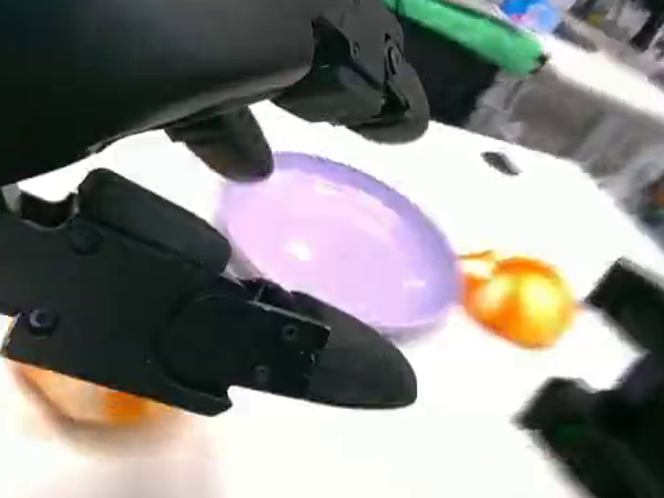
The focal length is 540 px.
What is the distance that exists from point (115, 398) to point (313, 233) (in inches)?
8.89

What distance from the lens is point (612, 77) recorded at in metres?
1.34

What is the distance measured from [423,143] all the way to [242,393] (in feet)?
1.56

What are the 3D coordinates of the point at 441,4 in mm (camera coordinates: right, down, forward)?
(197, -443, 954)

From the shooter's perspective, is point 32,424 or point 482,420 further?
point 482,420

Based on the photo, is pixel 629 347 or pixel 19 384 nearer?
pixel 19 384

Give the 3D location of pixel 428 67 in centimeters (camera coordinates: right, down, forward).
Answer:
(18.5, -34.9, 102.3)

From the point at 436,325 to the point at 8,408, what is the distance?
0.920 feet

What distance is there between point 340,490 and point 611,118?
50.93 inches

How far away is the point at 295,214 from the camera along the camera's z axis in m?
0.45

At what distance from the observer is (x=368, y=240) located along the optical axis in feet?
1.51

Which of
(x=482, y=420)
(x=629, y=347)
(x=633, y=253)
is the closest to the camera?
(x=482, y=420)

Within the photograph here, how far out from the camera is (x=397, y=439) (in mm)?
319

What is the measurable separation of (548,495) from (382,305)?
157 millimetres

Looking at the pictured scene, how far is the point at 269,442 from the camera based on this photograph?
0.937 ft

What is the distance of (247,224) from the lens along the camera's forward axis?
40.9cm

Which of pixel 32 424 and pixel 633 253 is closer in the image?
pixel 32 424

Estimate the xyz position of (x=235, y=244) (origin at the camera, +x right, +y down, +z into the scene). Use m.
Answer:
(-0.064, -0.003, 0.355)

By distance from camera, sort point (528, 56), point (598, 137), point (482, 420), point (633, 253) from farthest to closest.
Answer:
1. point (598, 137)
2. point (528, 56)
3. point (633, 253)
4. point (482, 420)

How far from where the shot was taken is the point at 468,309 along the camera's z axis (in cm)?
43.3

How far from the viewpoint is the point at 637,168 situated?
2.71 metres

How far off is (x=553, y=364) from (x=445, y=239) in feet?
0.42

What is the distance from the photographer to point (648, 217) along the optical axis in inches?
101.45
